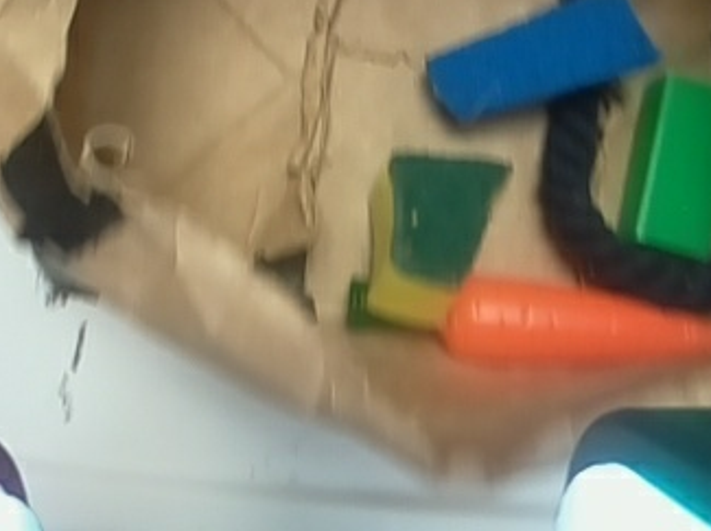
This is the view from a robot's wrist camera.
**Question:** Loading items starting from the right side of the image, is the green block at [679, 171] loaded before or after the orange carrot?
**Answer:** Before.

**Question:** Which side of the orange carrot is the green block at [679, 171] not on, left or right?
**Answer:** Left.

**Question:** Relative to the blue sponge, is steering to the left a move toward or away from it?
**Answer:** Away from.

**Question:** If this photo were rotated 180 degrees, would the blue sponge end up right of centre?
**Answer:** No.

